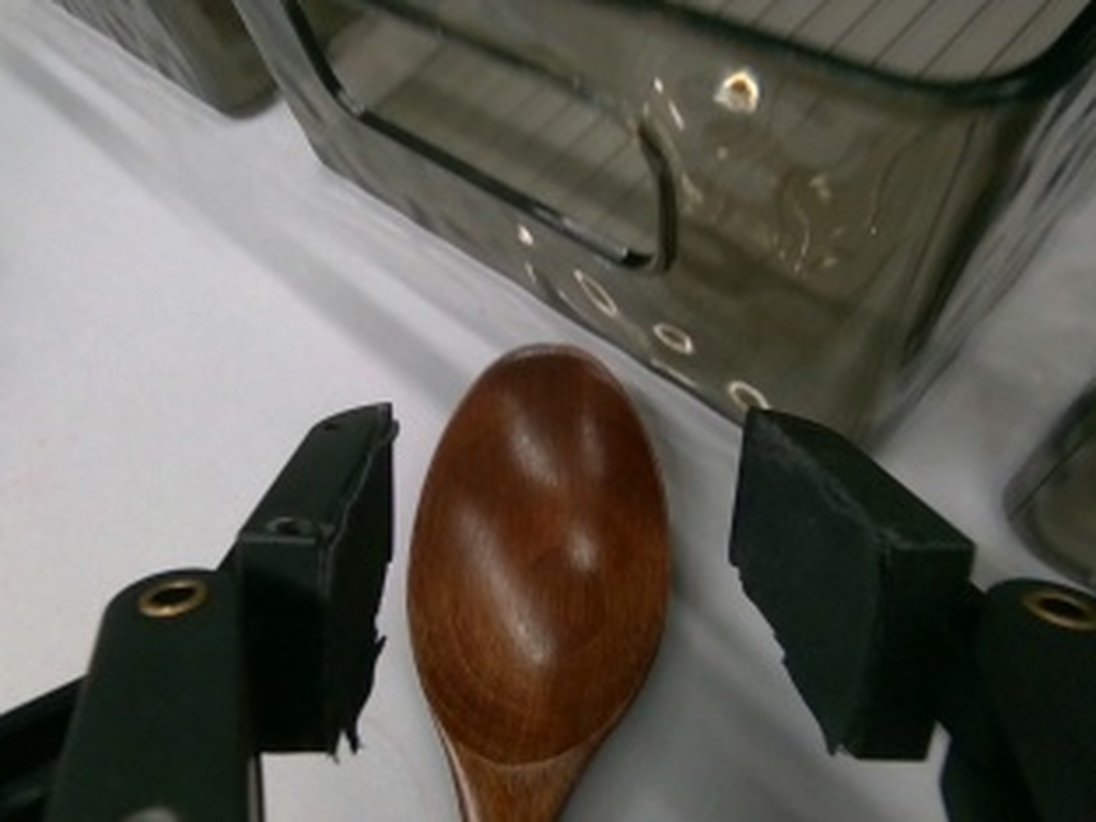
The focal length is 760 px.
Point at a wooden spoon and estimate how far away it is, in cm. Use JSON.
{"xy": [540, 554], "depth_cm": 11.1}
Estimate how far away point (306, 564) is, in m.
0.067
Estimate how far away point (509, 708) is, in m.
0.105
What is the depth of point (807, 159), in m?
0.077
